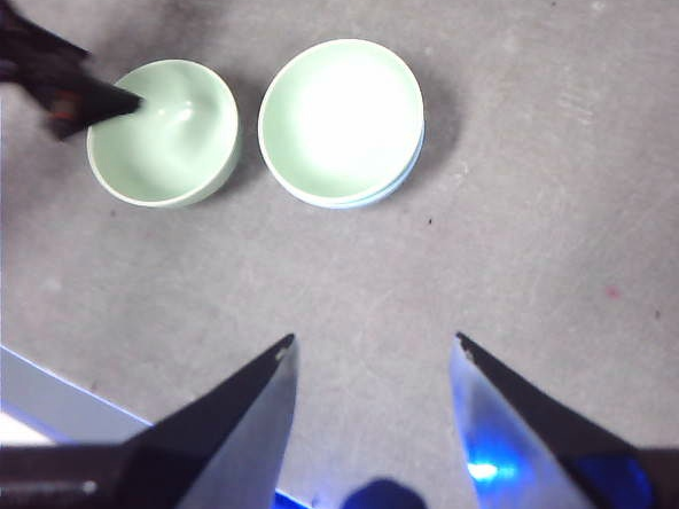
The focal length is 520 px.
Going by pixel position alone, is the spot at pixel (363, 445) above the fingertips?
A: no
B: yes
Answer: A
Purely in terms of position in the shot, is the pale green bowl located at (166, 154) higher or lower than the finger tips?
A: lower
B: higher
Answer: B
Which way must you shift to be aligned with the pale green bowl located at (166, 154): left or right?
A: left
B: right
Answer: A
